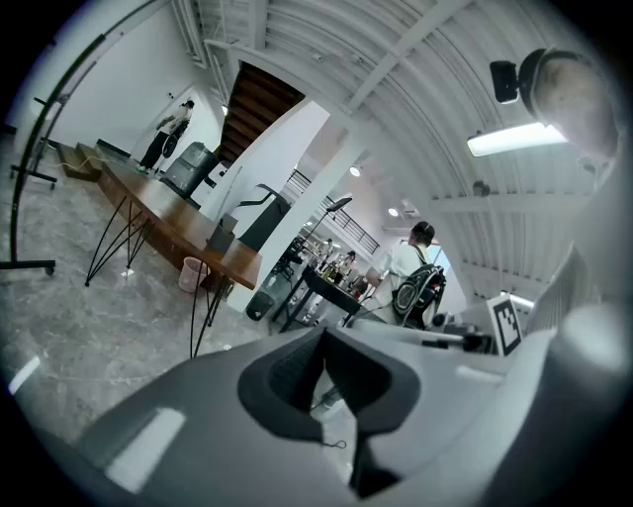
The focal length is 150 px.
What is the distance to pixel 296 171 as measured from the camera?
260.13 inches

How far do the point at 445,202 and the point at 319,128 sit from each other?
3135 mm

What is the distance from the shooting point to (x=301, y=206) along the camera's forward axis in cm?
145.7

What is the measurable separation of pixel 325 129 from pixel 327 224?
13.951ft

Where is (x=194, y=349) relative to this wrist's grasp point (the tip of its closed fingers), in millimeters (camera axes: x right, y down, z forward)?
(-840, 588, 611)

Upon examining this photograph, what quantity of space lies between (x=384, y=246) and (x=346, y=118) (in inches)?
281.34

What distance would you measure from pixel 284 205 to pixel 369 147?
130.3 cm

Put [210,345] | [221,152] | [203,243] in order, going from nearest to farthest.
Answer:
[203,243]
[210,345]
[221,152]

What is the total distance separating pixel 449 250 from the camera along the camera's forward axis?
2433mm

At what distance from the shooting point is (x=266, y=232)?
177.1cm

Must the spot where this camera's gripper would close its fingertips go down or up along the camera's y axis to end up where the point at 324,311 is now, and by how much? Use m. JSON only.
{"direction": "down", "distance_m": 0.610}

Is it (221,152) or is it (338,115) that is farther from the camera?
(221,152)

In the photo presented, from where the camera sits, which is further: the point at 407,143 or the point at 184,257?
the point at 407,143

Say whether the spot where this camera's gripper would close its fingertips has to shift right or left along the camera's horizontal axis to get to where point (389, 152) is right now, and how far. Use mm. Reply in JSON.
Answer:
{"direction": "right", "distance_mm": 927}

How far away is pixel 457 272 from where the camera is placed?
273.5cm

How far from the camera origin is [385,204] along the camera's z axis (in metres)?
7.301

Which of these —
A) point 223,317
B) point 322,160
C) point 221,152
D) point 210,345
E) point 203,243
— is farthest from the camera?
point 322,160

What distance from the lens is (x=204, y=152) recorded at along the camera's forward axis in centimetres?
182.6

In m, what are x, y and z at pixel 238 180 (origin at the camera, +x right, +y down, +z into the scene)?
(-0.966, -0.873, 1.571)

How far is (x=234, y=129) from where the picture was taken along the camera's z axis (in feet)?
7.357

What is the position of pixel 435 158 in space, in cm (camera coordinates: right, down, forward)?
(149.7, -121.2, 144.0)

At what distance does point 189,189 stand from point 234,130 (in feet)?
5.098

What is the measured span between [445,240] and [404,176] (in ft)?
5.105

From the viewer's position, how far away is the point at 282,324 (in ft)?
5.540

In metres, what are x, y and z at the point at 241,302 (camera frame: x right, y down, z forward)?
(-0.786, 0.504, 1.382)

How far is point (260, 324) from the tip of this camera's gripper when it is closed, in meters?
1.632
